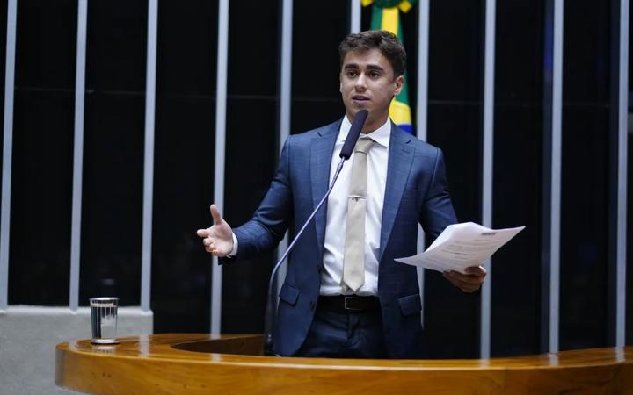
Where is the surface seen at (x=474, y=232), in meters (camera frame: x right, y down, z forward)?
(0.35, 0.08, 4.20)

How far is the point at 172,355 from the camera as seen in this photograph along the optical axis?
417 cm

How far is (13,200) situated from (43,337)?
73cm

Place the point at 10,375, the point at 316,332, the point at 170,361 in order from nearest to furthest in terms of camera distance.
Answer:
the point at 170,361
the point at 316,332
the point at 10,375

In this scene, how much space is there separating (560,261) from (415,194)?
4611 mm

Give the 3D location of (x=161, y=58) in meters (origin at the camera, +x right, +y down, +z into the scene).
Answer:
(-0.76, -0.69, 9.33)

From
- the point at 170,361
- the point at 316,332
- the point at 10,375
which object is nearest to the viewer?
the point at 170,361

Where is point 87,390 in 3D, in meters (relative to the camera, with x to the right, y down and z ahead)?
(-0.51, 0.43, 4.25)

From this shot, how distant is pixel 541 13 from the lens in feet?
31.6

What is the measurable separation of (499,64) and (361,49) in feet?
14.4

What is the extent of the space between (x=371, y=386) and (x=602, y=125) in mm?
6113

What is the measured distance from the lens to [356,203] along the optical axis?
5.14 meters

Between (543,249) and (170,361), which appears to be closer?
(170,361)

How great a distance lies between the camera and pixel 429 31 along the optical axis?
378 inches

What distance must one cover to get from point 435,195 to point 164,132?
4.07 meters

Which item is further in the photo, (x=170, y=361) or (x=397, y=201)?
(x=397, y=201)

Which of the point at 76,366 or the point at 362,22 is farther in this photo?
the point at 362,22

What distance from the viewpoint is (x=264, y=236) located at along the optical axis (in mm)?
5297

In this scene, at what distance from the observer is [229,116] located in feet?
30.8

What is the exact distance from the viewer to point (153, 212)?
9258 mm

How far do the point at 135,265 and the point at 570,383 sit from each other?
5448 mm

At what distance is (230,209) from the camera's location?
9.36m

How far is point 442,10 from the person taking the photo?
31.6ft
